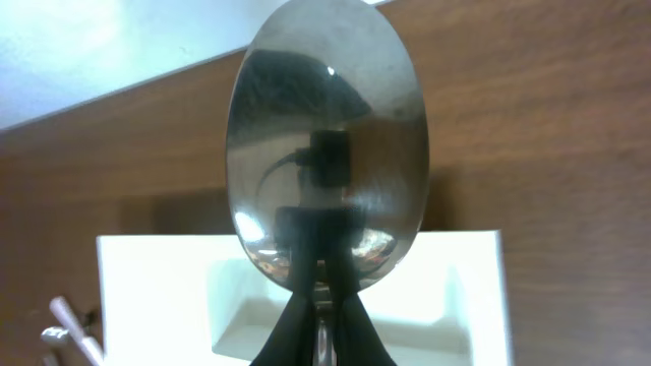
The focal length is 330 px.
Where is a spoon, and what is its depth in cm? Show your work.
Pixel: (329, 148)
Endpoints: (227, 172), (427, 172)
Size in pixels = 427 - 227 = 200 px
True size: about 5.1 cm
Depth = focal length * true size / size in pixels = 330 * 5.1 / 200 = 8.4 cm
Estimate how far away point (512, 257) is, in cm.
24.2
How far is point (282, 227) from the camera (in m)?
0.081
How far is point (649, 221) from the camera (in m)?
0.205
